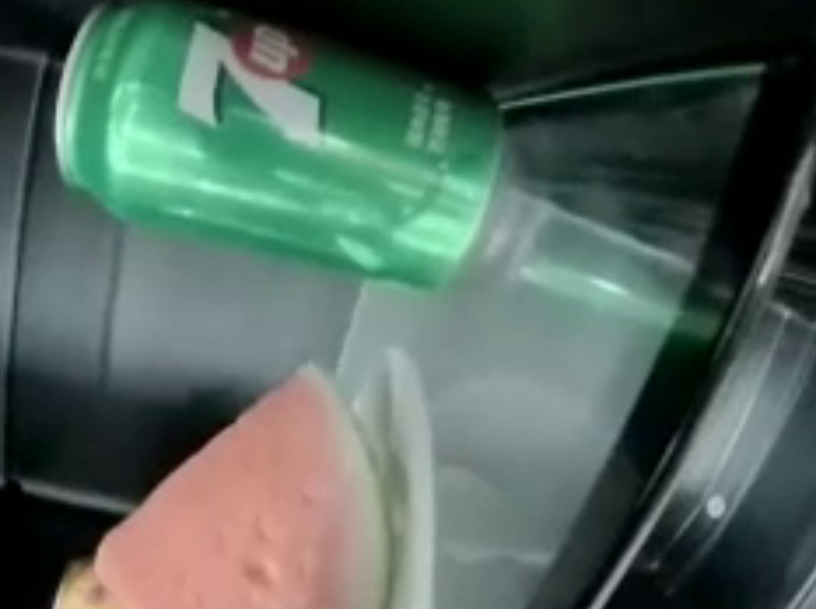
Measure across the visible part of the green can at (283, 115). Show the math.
True size ≈ 5.0 cm
Edges: (250, 249), (302, 42)
Size in the image = √((302 − 250)² + (249 − 42)²) = 213 px
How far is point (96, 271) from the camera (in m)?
0.24
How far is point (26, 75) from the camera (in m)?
0.20
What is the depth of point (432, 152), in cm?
11.7
